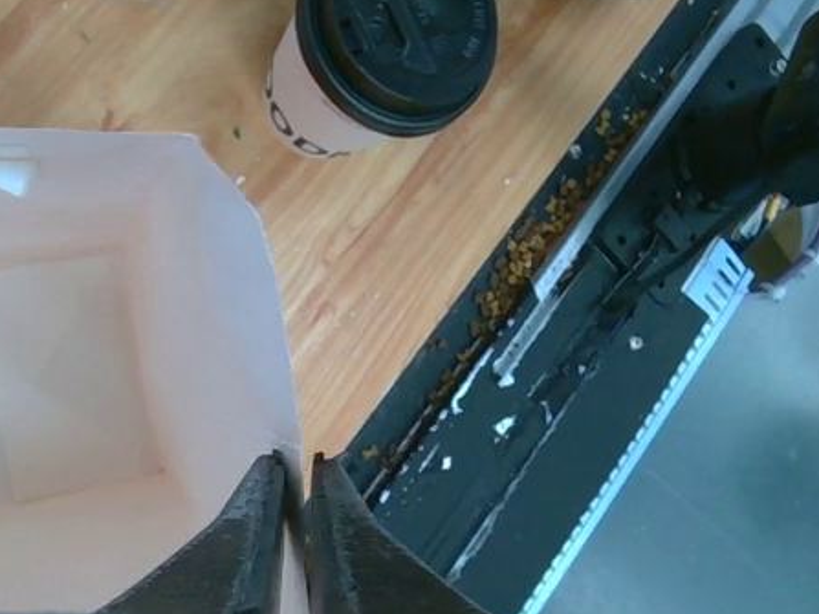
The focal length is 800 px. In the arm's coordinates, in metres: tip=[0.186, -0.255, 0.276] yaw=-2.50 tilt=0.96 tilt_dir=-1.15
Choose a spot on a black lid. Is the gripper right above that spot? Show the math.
Black lid: pixel (394, 6)
Where the gripper would land: (141, 427)
Error right in the picture ≈ 0.083 m
Error up in the picture ≈ 0.174 m
Picture right, in the arm's axes = (cos(yaw), sin(yaw)) = (cos(-2.50), sin(-2.50)) = (-0.801, -0.598)
Picture up, in the arm's axes = (-sin(yaw), cos(yaw)) = (0.598, -0.801)
Move = error right × picture right + error up × picture up = 0.083 × (-0.801, -0.598) + 0.174 × (0.598, -0.801) = (0.038, -0.189) m
New position = tip + move = (0.186, -0.255) + (0.038, -0.189) = (0.224, -0.444) m
Distance to move = √(0.038² + (-0.189)²) = 0.193 m
Lined up (within 0.02 m)? 0.193 ≥ 0.02, so no
